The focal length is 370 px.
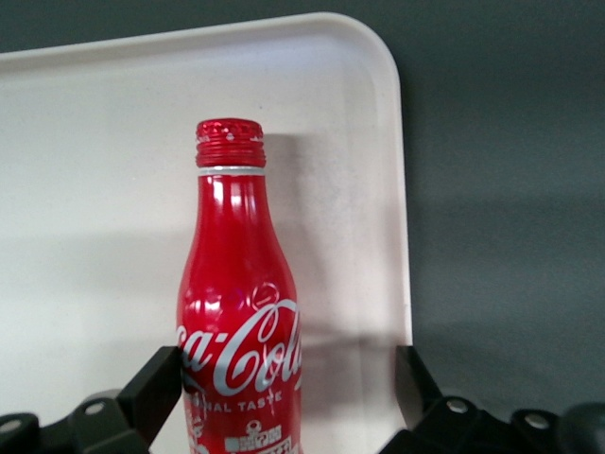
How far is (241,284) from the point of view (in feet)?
0.441

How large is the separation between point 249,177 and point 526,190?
133mm

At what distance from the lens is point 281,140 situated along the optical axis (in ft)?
0.599

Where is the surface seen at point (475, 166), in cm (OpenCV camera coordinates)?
(8.2, -2.9, 17.6)

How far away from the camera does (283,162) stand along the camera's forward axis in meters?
0.183

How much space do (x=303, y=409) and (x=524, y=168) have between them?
165 millimetres

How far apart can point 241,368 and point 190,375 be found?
2.1 cm

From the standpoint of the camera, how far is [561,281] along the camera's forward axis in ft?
0.580

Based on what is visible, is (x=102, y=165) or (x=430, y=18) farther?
(x=102, y=165)

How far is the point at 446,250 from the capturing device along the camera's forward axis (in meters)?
0.181

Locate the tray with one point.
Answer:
(95, 114)

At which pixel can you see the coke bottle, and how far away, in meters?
[241,312], 0.132 meters

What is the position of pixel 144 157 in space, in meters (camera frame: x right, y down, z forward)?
(-0.085, -0.037, 0.190)

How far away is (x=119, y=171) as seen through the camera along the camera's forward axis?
0.192 m

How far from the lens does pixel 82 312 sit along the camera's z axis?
200 mm

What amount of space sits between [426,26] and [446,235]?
3.98 inches

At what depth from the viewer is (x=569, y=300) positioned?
0.582 ft
